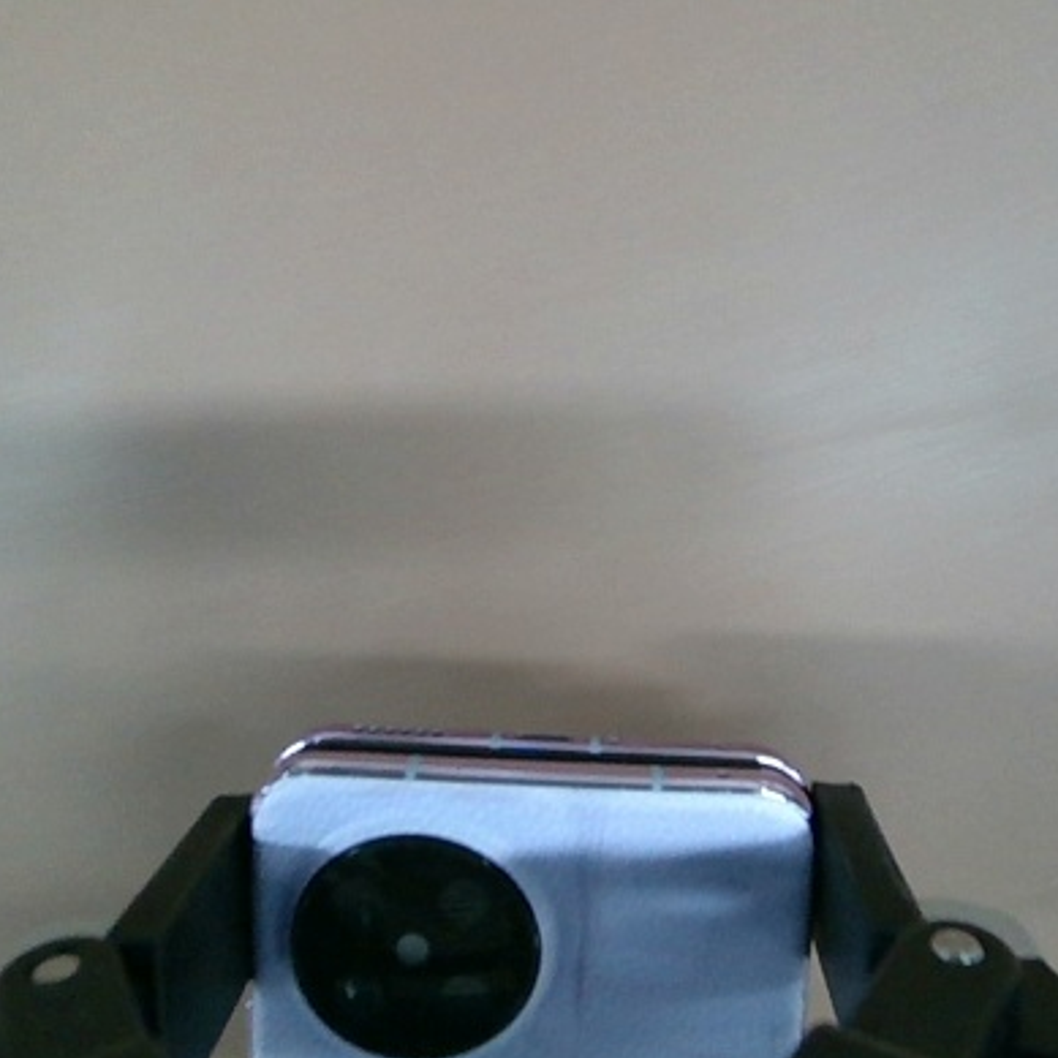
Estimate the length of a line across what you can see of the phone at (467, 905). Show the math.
Real size: about 7.2 cm
Edge pixels: (257, 905), (809, 905)
Apparent size = 809 - 257 = 552 px
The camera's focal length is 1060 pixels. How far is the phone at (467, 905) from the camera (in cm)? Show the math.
Distance from the camera = focal length * real size / apparent size = 1060 * 7.2 / 552 = 13.8 cm
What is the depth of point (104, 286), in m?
0.23
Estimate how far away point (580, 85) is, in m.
0.23
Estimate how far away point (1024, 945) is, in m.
0.22
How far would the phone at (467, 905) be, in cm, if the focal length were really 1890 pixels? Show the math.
Distance from the camera = focal length * real size / apparent size = 1890 * 7.2 / 552 = 24.7 cm
